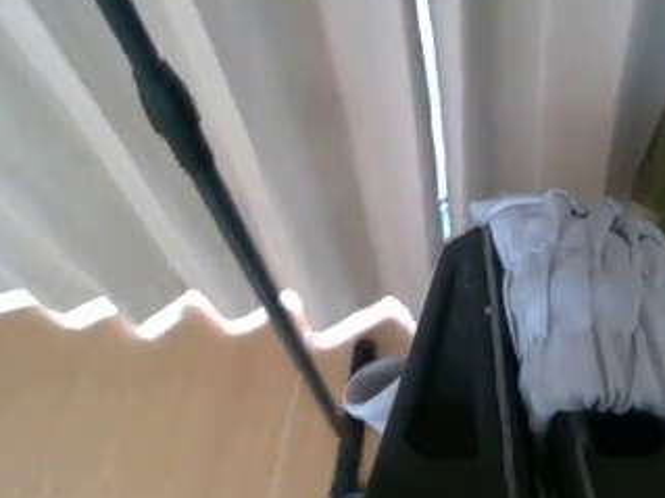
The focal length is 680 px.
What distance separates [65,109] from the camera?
965mm

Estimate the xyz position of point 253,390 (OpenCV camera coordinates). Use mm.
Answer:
(-143, 262, 1289)

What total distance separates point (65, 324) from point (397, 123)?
89.1cm

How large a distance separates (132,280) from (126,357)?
0.16 metres

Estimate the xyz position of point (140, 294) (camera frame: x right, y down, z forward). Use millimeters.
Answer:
(-351, 88, 1354)

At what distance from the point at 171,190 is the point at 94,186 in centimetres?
14.2

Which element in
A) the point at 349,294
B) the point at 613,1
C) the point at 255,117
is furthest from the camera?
the point at 349,294

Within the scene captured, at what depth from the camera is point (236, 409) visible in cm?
127.8

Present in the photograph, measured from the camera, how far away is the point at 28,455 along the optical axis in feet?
4.30

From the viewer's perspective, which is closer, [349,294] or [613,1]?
[613,1]

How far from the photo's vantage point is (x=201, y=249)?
1197 mm

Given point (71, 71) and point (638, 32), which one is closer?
point (638, 32)

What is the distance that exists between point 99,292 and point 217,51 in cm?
73.2

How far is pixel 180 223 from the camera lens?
1124 millimetres

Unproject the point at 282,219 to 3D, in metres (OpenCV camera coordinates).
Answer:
(-0.071, -0.042, 1.033)

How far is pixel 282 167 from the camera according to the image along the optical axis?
0.94 m

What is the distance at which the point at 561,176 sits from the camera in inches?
34.87

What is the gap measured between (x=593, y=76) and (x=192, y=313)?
91.9cm

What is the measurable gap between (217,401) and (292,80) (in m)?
0.69

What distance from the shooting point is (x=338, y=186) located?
3.230ft

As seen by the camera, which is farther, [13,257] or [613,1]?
[13,257]

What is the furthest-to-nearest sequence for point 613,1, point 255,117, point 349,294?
point 349,294, point 255,117, point 613,1

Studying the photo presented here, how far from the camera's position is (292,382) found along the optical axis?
4.214 feet
